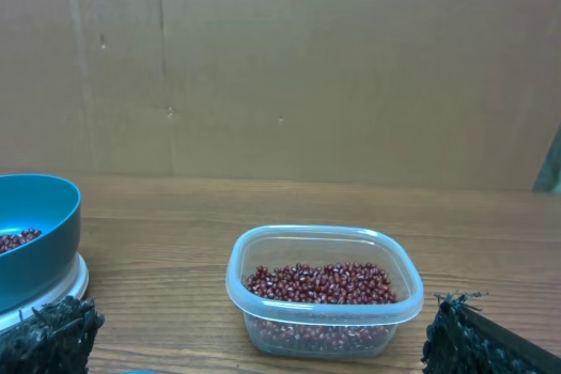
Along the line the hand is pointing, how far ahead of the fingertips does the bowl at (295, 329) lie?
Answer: That'd be 12.4 centimeters.
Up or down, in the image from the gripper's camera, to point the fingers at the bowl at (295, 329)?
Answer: Go down.
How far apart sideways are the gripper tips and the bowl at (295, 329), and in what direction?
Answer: 2.1 centimeters right.
